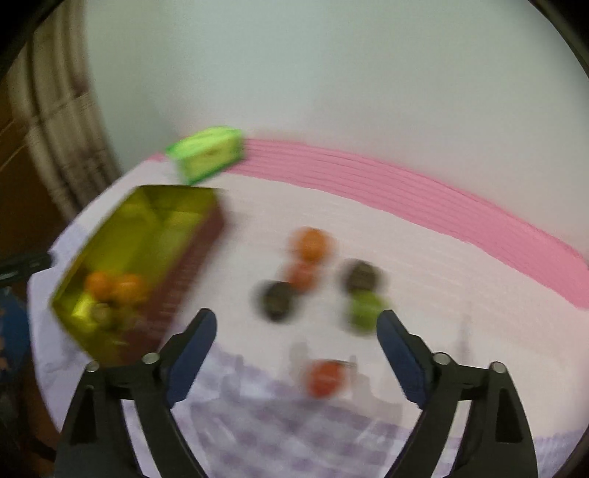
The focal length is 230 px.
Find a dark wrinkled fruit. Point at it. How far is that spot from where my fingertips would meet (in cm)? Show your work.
Where the fingertips would meet: pixel (297, 311), depth ≈ 12.9 cm
Dark wrinkled fruit: pixel (279, 294), depth ≈ 19.1 cm
Ahead = object depth − fingertip depth = 19.1 − 12.9 = 6.2 cm
Right of the fingertips ≈ -1.5 cm
Down from the fingertips ≈ 0.2 cm
Distance = √(ahead² + right² + down²) = √(6.2² + (-1.5)² + 0.2²) = 6.4 cm
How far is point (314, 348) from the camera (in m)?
0.184
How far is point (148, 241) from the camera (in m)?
0.272
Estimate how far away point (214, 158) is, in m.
0.355
